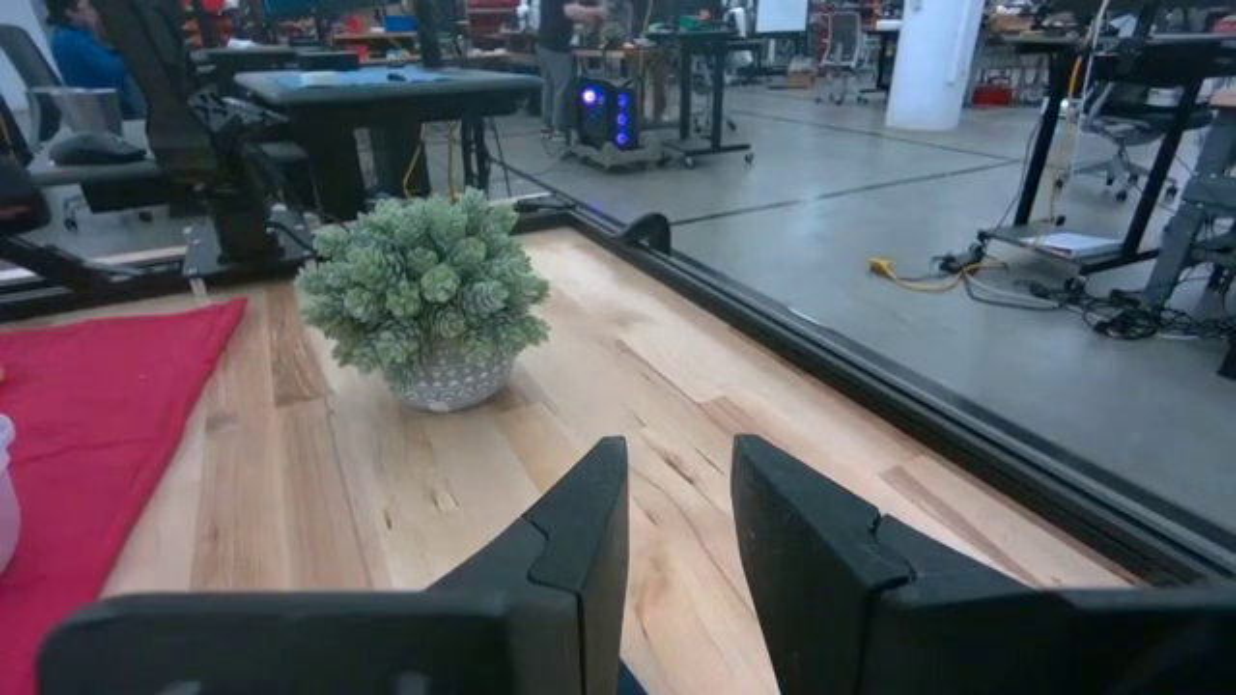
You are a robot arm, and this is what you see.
Give me the width of the potted plant @ <421, 288>, please. Reply in plain English. -> Measured across, the potted plant @ <421, 288> comes to 129 mm.
